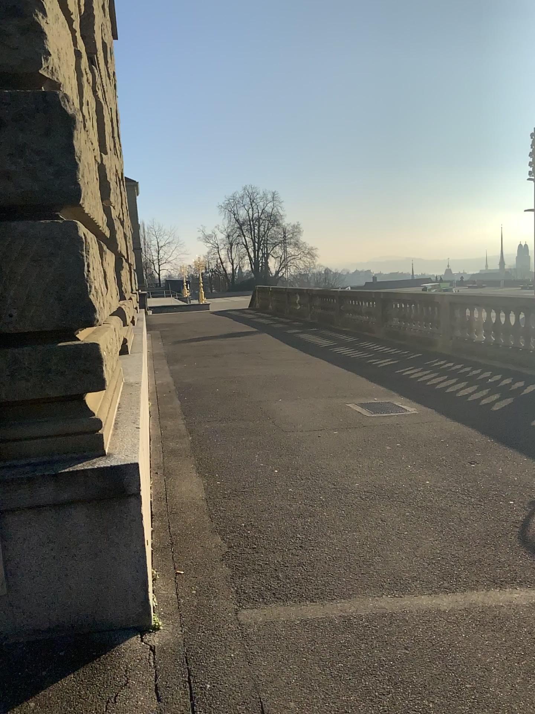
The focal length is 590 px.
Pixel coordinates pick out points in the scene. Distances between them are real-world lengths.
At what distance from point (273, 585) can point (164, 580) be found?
606 millimetres

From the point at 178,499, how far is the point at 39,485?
1692mm

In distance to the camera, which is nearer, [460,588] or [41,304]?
[41,304]

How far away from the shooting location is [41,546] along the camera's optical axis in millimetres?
2400

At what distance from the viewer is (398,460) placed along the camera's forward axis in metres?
4.47

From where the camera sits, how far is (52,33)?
7.75 feet

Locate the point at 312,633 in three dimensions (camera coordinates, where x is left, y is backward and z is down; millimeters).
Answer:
(-193, -2486, 1193)

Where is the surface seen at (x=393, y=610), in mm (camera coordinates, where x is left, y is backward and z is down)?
(-564, -2633, 1164)

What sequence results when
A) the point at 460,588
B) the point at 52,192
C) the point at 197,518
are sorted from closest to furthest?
the point at 52,192 < the point at 460,588 < the point at 197,518

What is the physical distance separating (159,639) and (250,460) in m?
2.12

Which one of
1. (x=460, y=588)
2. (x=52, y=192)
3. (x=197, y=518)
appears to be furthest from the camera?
(x=197, y=518)

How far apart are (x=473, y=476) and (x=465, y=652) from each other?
196cm

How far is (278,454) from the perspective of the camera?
4.64 meters

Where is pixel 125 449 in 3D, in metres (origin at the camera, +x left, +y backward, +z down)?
(0.63, -2.66, 0.45)

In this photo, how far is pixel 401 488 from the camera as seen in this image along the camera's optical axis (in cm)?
397

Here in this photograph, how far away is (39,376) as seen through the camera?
2438 mm

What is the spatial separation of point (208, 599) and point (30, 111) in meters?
2.25

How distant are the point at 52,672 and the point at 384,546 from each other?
177 centimetres

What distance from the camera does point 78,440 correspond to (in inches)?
99.3

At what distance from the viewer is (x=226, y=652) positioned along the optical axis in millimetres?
2332

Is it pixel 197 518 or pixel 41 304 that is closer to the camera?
pixel 41 304

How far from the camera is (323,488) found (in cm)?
401

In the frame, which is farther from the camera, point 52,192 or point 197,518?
point 197,518
